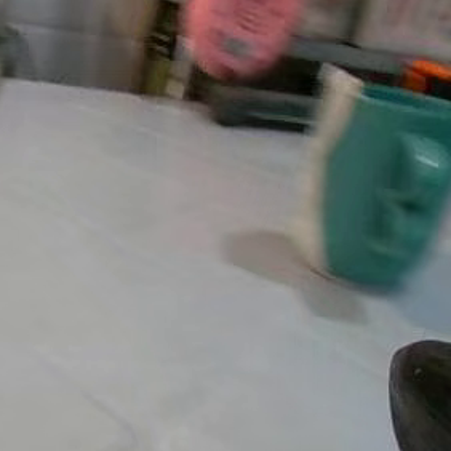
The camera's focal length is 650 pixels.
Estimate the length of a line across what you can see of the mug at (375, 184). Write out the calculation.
Physical size ≈ 7.7 cm
Endpoints: (306, 164), (446, 205)
Apparent size = sqrt((446 - 306)^2 + (205 - 164)^2) = 146 px
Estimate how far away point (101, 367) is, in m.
0.25
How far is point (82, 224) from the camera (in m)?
0.38
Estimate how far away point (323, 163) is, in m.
0.34
